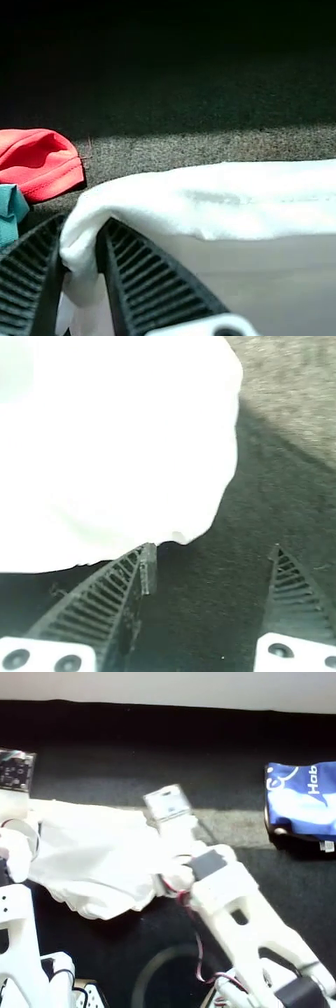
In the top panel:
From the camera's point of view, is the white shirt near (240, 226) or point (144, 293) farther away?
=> the white shirt near (240, 226)
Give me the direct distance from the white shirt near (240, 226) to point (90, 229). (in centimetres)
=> 5.7 cm
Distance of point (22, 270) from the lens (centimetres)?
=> 9.5 cm
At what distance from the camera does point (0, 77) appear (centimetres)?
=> 32.1 cm
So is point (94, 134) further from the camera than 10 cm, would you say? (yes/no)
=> yes
